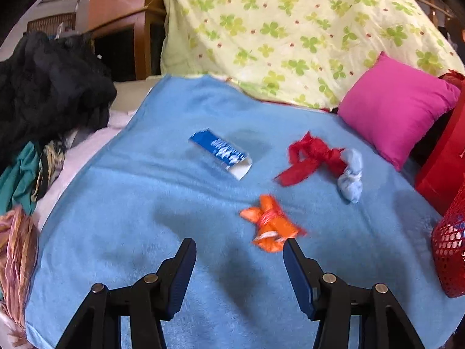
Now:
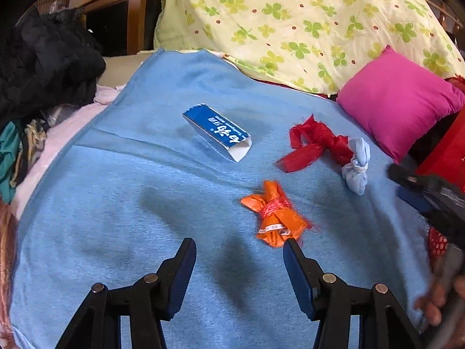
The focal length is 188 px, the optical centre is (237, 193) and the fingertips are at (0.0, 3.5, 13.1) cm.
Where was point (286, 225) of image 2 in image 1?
[280, 232]
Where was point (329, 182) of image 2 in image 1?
[324, 193]
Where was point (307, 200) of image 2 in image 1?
[302, 210]
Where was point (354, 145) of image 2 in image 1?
[346, 156]
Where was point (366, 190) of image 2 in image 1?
[361, 198]
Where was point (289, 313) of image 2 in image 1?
[288, 314]
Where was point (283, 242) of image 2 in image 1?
[278, 247]
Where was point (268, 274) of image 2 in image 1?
[265, 276]
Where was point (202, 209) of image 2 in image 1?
[207, 221]
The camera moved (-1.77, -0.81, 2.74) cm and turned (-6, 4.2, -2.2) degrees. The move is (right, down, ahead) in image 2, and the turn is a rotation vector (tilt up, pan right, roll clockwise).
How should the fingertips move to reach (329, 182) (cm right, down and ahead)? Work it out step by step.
In image 1: (324, 193)
Lens distortion: small
Without the rotation = (324, 193) rotated by (6, -4.2, 2.2) degrees = (308, 177)
Parallax in x = 308 - 329 = -21 px
Pixels from centre = 308 - 237 = 71 px
Depth = (focal length · move right - pixels from centre · move ahead) / parallax = (188 · (-1.77) - 71 · 2.74) / (-21) = (-332.76 - 194.54) / (-21) = -527.3 / (-21) = 25.1 cm
Right of the camera ≈ 13.2 cm
Down from the camera ≈ -1.6 cm
Offset = (right, down, depth) - fingertips = (13.2, -1.6, 25.1) - (0.0, 3.5, 13.1) = (13.2, -5.1, 12.0) cm
Between the fingers? no
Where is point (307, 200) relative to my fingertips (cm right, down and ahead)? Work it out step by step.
In image 1: (302, 210)
Lens distortion: small
Without the rotation = (302, 210) rotated by (6, -4.2, 2.2) degrees = (286, 192)
Parallax in x = 286 - 307 = -21 px
Pixels from centre = 286 - 237 = 49 px
Depth = (focal length · move right - pixels from centre · move ahead) / parallax = (188 · (-1.77) - 49 · 2.74) / (-21) = (-332.76 - 134.26) / (-21) = -467.02 / (-21) = 22.2 cm
Right of the camera ≈ 8.6 cm
Down from the camera ≈ 0.8 cm
Offset = (right, down, depth) - fingertips = (8.6, 0.8, 22.2) - (0.0, 3.5, 13.1) = (8.6, -2.7, 9.1) cm
Between the fingers? no
